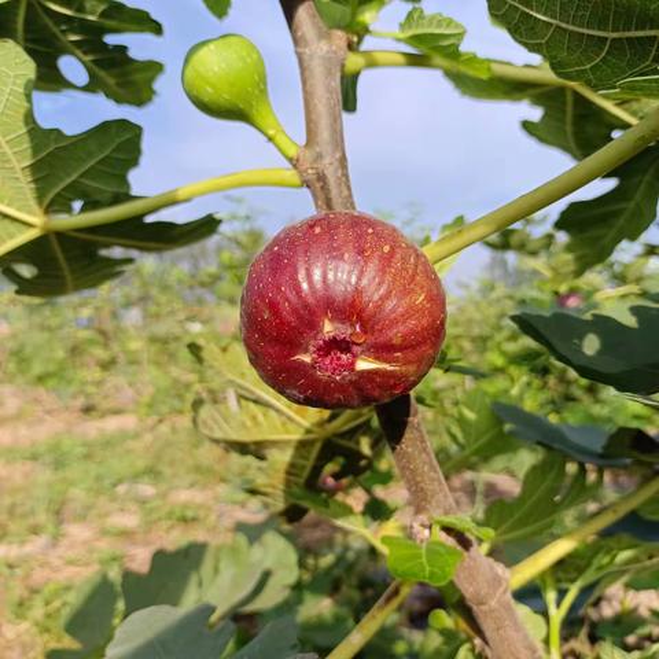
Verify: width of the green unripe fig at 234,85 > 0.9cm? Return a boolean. True
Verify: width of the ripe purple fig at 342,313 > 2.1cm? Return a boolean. True
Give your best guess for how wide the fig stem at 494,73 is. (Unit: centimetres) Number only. 0.6
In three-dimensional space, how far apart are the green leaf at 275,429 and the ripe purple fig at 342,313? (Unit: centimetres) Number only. 15.4
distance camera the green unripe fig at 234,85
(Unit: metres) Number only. 0.341
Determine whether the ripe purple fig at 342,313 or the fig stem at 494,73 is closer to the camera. ripe purple fig
